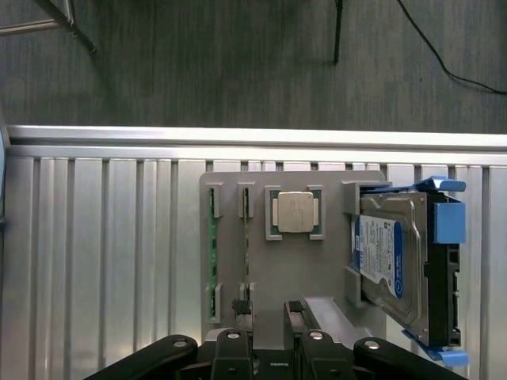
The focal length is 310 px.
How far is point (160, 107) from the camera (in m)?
1.200
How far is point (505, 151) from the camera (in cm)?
36.2
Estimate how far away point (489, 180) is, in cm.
36.0
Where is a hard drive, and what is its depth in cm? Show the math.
Position in the image: (407, 271)
Edges: (405, 192), (408, 332)
Size in the image = √((408 − 405)² + (332 − 192)²) = 140 px
Actual size ≈ 10.2 cm
Depth = focal length × actual size ÷ size in the image = 310 × 10.2 ÷ 140 = 22.6 cm
